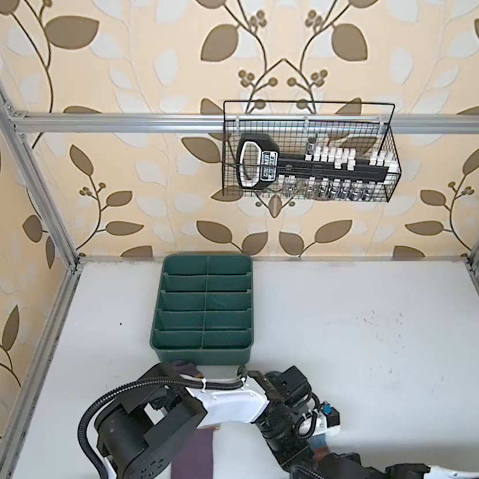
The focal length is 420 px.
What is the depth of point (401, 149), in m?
1.002
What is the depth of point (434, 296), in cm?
115.8
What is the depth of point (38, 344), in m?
1.102
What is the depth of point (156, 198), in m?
1.103
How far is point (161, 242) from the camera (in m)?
1.215
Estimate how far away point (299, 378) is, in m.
0.765
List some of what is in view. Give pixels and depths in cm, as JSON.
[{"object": "black socket set tool", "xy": [260, 164], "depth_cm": 85.2}]
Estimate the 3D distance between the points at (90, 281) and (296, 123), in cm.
69.9
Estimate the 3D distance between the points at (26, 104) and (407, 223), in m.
0.976
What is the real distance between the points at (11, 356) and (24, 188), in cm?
41.3
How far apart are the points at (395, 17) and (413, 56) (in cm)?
8.9
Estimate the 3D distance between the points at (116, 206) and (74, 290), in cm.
26.1
